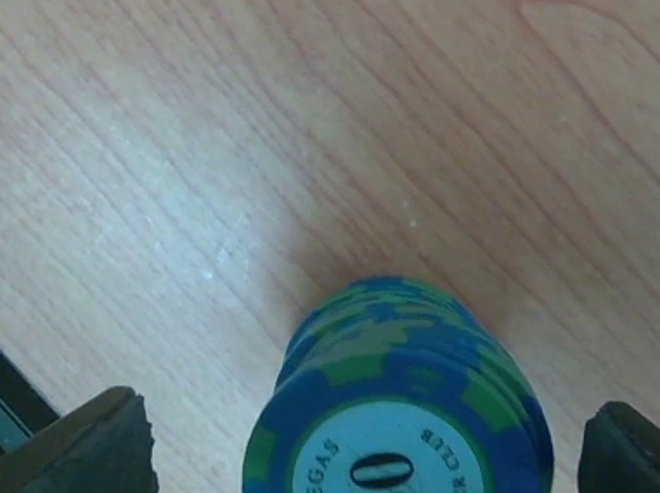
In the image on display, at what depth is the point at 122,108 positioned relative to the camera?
0.132 m

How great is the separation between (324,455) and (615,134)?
7.7cm

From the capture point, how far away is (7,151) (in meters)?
0.137

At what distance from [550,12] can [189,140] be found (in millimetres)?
71

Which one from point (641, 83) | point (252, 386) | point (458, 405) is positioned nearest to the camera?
point (458, 405)

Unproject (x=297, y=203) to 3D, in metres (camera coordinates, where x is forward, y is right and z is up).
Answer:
(0.131, -0.006, 0.008)

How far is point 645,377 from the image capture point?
129 millimetres

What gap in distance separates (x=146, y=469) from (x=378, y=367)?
3.8cm

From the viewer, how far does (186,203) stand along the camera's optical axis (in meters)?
0.134

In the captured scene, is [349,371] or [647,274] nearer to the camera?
[349,371]

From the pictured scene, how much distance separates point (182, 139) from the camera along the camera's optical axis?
5.18 inches

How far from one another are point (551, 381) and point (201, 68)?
0.090 metres

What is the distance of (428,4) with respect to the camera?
0.391 feet

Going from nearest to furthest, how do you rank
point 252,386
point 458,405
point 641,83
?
point 458,405 → point 641,83 → point 252,386

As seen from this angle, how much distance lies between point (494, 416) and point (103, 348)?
89mm

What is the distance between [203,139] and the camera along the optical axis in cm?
13.1

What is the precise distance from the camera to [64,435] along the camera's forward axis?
7.8 cm

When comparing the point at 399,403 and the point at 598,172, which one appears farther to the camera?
the point at 598,172

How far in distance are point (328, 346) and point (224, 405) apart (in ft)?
0.175

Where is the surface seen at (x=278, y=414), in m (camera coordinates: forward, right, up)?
(0.091, -0.007, -0.022)

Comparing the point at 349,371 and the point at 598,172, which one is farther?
the point at 598,172

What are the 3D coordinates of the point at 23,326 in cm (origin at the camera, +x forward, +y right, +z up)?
(14.5, -6.4, -1.6)

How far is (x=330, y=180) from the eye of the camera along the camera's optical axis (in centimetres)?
12.9
